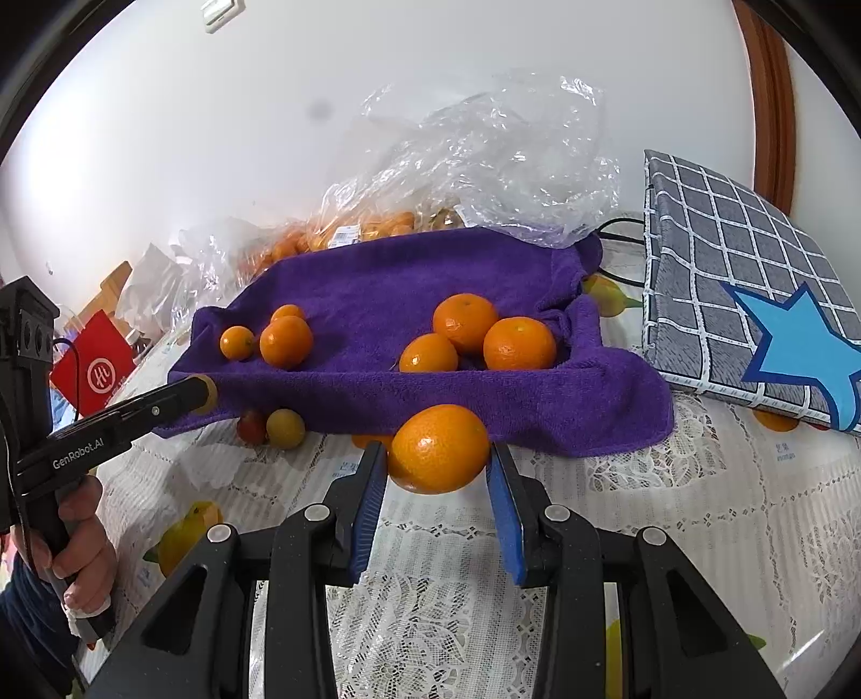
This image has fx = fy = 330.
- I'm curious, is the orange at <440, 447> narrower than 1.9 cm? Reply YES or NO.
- NO.
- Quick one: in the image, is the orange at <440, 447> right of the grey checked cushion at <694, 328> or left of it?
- Left.
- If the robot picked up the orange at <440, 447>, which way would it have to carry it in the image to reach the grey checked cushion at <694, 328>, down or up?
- Up.
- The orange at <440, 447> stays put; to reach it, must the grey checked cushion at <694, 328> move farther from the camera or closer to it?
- Closer.
